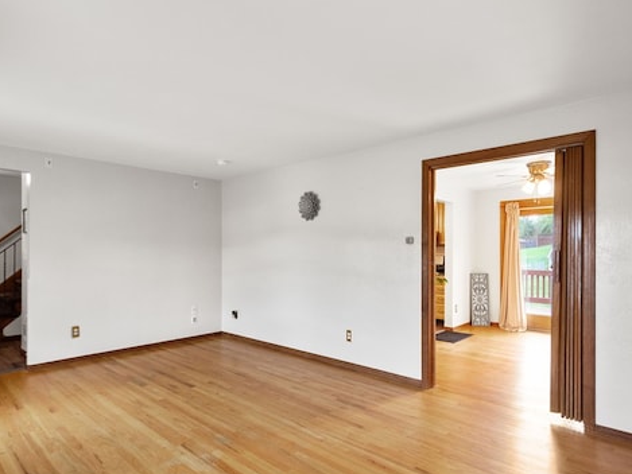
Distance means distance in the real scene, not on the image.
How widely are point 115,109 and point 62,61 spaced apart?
808 millimetres

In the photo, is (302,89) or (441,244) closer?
(302,89)

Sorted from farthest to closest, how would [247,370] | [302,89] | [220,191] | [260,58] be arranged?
[220,191] → [247,370] → [302,89] → [260,58]

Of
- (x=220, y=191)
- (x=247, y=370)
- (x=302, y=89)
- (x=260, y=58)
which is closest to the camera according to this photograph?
(x=260, y=58)

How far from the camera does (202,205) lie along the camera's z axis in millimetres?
5912

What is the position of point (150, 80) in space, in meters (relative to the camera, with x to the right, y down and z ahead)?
(-1.07, -1.02, 2.54)

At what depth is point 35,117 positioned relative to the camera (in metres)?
3.24

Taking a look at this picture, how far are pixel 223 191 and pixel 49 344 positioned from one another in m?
3.04

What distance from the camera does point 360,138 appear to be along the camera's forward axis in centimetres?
390

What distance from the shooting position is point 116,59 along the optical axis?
2.26m

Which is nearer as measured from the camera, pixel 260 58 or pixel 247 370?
pixel 260 58

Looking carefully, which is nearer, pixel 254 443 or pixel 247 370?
pixel 254 443

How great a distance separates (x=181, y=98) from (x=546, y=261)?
22.0ft

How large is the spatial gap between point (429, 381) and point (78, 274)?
4.07m

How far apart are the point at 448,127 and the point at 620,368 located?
7.41 ft

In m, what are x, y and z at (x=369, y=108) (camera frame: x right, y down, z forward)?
(0.42, -1.00, 3.07)

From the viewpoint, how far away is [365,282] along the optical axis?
4255 mm

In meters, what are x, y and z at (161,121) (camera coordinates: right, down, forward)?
(-1.34, -0.99, 3.37)

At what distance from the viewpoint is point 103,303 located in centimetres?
479

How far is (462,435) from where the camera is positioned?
280cm

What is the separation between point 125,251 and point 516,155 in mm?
4538

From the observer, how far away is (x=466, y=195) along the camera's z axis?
7.04 m

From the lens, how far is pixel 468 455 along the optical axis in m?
2.52
